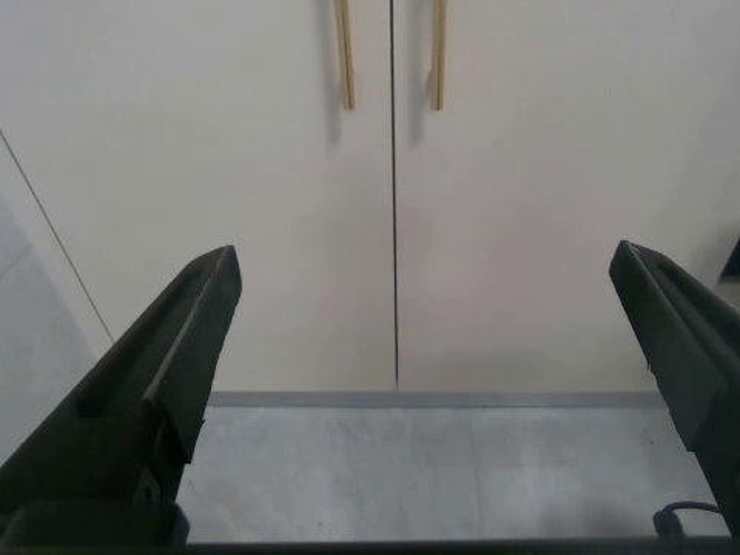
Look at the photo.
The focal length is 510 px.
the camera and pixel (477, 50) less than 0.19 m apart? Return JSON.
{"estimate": false}

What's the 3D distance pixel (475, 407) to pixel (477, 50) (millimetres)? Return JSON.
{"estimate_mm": 598}

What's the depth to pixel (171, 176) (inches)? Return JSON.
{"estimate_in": 21.8}

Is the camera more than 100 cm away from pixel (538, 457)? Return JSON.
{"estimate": false}

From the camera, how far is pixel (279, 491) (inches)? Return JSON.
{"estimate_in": 30.3}

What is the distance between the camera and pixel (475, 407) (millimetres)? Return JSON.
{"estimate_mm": 861}

